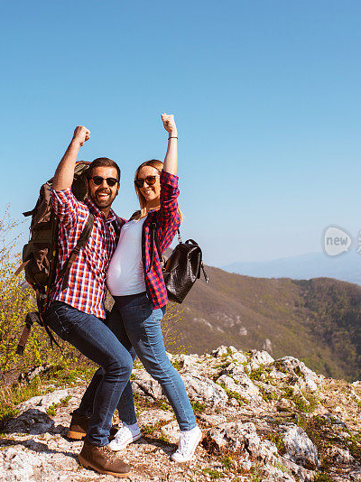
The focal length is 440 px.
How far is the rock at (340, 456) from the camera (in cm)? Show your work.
Opposite edges: (326, 452), (354, 460)
Real size ≈ 34.2 cm
Size in pixels = √((354 - 326)² + (460 - 452)²) = 29 px
Depth = focal length × real size / size in pixels = 440 × 34.2 / 29 = 518.9 cm
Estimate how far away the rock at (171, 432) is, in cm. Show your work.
Opposite edges: (173, 420), (173, 443)
Real size ≈ 26.8 cm
Size in pixels = 443 - 420 = 23 px
Depth = focal length × real size / size in pixels = 440 × 26.8 / 23 = 512.7 cm
